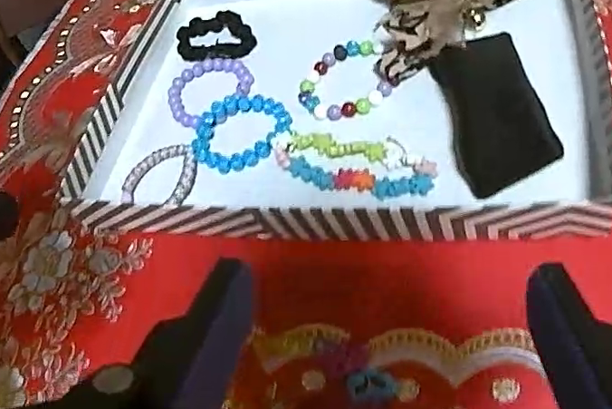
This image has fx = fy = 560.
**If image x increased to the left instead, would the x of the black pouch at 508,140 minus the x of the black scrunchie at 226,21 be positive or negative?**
negative

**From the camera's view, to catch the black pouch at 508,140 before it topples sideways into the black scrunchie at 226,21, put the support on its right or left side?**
left

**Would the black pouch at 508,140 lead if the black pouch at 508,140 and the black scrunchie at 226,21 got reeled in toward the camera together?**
yes

